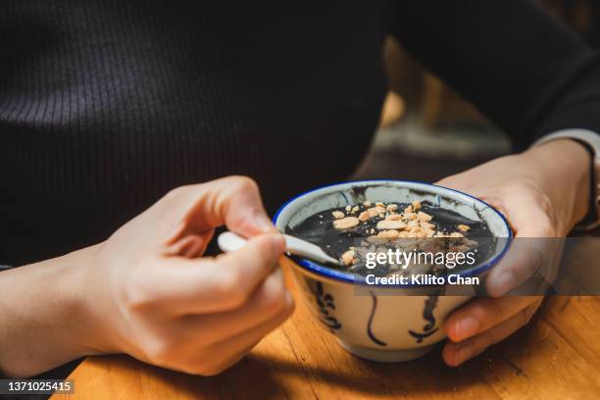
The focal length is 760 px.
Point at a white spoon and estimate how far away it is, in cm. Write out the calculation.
Position in the image: (290, 247)
Edges: (217, 239), (338, 260)
Span in the image = √((338 - 217)² + (260 - 239)²) = 123 px
Real span ≈ 5.9 cm
Distance from the camera = focal length · real span / span in the image = 760 · 5.9 / 123 = 36.5 cm
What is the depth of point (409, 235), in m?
0.394
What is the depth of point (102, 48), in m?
0.514
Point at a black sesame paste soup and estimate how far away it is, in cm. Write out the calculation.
Position in the image: (374, 228)
Edges: (285, 230), (487, 230)
Span in the image = 487 - 285 = 202 px
Real span ≈ 10.9 cm
Distance from the camera = focal length · real span / span in the image = 760 · 10.9 / 202 = 41.0 cm
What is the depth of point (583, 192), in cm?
52.3
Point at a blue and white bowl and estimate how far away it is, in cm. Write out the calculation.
Position in the image: (380, 310)
Edges: (318, 318), (486, 204)
Span in the image = √((486 - 318)² + (318 - 204)²) = 203 px
Real span ≈ 9.9 cm
Distance from the camera = focal length · real span / span in the image = 760 · 9.9 / 203 = 37.1 cm
